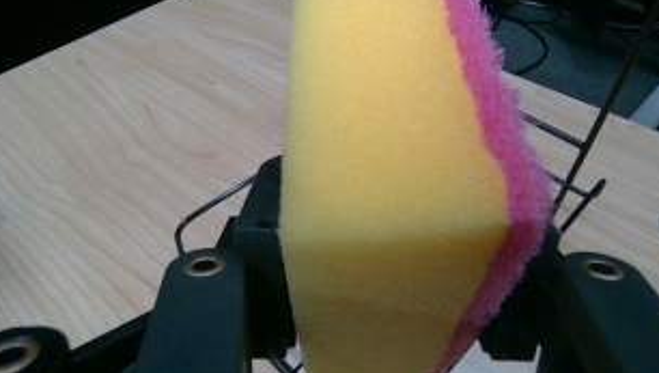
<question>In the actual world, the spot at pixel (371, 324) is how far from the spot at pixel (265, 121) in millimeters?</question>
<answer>334 mm</answer>
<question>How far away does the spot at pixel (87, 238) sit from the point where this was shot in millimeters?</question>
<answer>309 mm</answer>
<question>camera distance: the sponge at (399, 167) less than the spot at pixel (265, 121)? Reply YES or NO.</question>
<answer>YES</answer>
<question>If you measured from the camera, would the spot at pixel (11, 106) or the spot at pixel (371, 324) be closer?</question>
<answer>The spot at pixel (371, 324)</answer>
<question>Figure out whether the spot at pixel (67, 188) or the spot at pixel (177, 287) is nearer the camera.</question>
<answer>The spot at pixel (177, 287)</answer>
